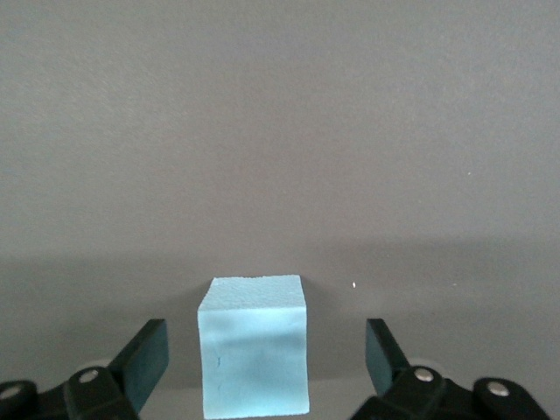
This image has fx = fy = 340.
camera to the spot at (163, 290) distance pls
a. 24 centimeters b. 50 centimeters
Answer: a.
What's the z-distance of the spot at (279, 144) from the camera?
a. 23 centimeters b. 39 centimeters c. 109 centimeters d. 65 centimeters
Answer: a.
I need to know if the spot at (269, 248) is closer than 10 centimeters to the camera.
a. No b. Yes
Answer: a.
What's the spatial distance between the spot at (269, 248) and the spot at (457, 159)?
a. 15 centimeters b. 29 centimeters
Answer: a.
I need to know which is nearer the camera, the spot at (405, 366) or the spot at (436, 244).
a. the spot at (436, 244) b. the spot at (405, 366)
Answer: b.
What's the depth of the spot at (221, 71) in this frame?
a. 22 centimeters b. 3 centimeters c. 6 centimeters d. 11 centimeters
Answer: a.
